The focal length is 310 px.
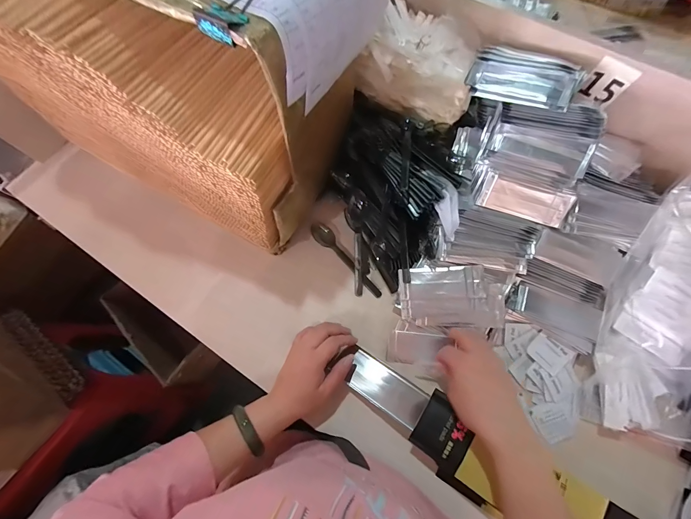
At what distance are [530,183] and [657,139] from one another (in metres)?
0.18

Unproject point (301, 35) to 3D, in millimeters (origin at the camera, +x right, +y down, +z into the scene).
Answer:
(-42, -210, 295)

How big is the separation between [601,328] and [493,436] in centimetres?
23.3

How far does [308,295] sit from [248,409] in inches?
7.51

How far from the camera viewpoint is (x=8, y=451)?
20.15 inches

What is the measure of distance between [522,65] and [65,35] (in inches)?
20.73

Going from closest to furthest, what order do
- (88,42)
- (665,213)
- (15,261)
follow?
(88,42) → (665,213) → (15,261)

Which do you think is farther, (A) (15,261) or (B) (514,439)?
(A) (15,261)

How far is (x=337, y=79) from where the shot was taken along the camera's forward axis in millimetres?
417

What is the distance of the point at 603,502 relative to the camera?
0.36 m

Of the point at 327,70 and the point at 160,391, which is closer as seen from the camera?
the point at 327,70

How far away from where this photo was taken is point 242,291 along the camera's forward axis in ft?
1.72

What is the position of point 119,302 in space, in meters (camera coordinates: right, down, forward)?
(-0.560, 0.108, 0.779)

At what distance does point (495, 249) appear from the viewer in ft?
1.47

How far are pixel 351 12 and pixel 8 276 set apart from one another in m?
0.81

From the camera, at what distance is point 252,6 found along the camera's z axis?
0.915 ft

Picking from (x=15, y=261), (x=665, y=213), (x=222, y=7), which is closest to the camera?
(x=222, y=7)

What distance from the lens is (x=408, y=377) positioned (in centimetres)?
47.7

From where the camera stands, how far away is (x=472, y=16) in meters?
0.45

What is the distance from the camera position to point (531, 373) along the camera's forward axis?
18.02 inches

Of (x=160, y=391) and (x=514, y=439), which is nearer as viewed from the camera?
(x=514, y=439)

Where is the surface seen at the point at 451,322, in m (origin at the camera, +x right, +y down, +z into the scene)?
(0.158, 0.093, 0.467)

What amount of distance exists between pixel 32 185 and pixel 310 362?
63.6 cm
